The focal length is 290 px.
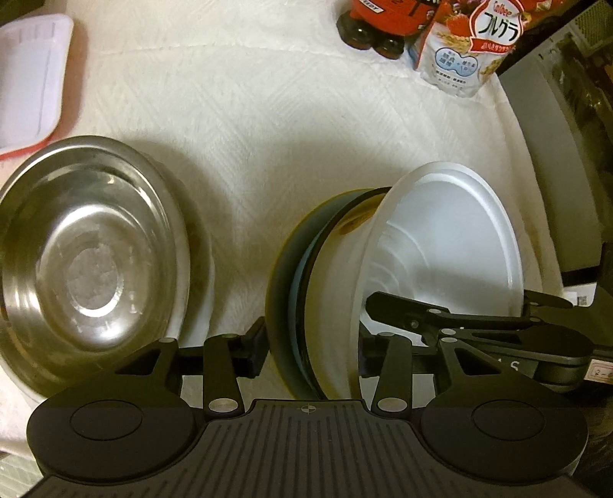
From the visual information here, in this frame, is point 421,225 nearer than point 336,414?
No

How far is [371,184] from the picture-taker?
0.26 m

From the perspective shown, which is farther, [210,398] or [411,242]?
[411,242]

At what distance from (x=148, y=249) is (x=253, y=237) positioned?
0.268 ft

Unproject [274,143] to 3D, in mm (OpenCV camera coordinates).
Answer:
(-29, -95, 238)

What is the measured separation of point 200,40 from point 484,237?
31.8cm

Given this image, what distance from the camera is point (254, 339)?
10.4 cm

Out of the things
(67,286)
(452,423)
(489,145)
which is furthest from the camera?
(489,145)

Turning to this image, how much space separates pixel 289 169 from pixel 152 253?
130 mm

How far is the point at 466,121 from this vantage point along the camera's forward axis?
31.9 centimetres

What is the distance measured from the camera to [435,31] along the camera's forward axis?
23.0cm

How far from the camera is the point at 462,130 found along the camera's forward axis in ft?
1.03

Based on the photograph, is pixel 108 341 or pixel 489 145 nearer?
pixel 108 341

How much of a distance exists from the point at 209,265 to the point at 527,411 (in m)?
0.21

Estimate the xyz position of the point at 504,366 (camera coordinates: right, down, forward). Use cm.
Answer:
(5.9, 3.4, 6.6)

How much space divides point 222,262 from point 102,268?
9.7cm

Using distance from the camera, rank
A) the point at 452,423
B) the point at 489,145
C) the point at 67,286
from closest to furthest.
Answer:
1. the point at 452,423
2. the point at 67,286
3. the point at 489,145

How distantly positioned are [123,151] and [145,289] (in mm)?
98

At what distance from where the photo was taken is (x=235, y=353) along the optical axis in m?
0.09

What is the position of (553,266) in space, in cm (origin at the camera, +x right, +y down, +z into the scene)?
(31.9, 1.7, 27.3)

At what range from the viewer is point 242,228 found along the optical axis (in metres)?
0.22

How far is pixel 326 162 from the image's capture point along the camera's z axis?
24.9 cm

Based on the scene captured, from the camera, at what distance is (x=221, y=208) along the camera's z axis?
21.6 centimetres
